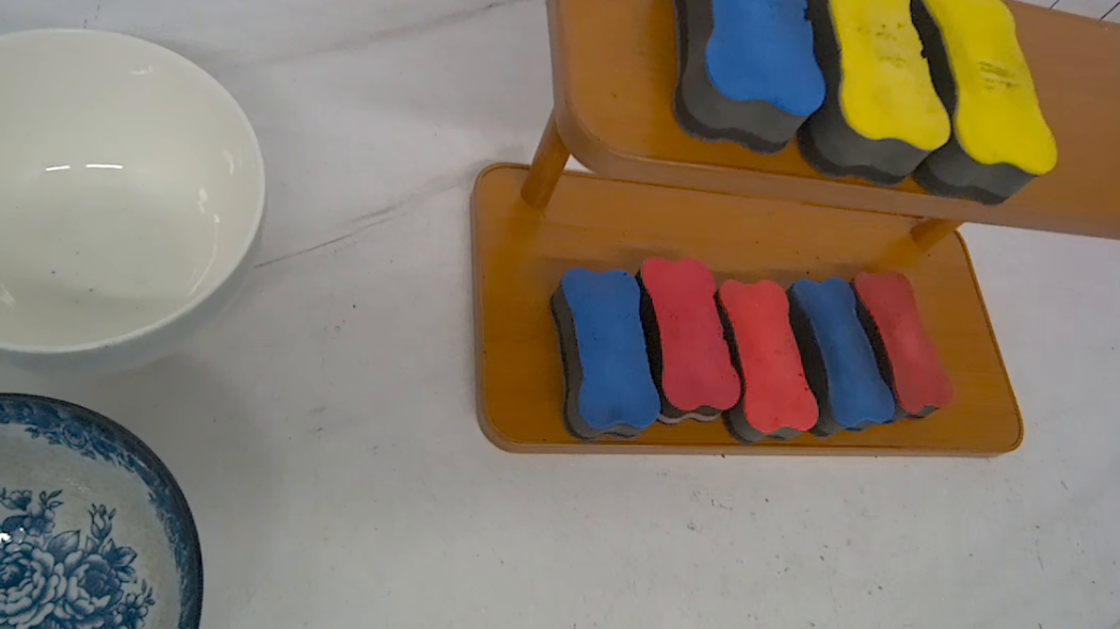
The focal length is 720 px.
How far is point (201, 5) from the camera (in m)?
0.349
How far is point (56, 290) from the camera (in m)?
0.276
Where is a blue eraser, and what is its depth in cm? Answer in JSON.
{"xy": [596, 306], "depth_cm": 31.2}
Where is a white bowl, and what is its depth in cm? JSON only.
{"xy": [57, 182], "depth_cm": 28.5}
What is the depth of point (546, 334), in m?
0.325
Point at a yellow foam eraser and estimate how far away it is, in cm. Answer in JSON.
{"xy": [995, 156], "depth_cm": 21.5}
